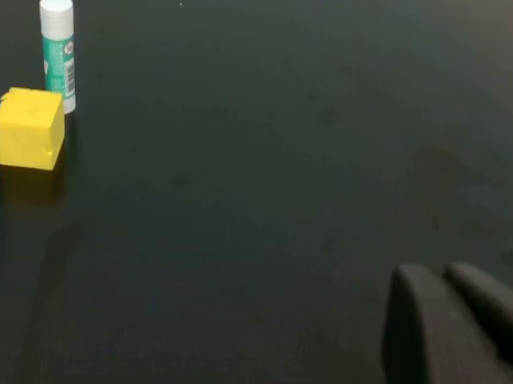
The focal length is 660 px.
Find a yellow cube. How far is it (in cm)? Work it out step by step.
Pixel: (28, 120)
Opposite edges: (24, 166), (33, 90)
Apparent size = sqrt((33 - 24)**2 + (166 - 90)**2) = 77 px
Physical size ~ 4.1 cm
Depth = focal length * physical size / apparent size = 660 * 4.1 / 77 = 35.1 cm
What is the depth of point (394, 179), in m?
0.365
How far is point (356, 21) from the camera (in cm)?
48.4
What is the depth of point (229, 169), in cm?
36.2
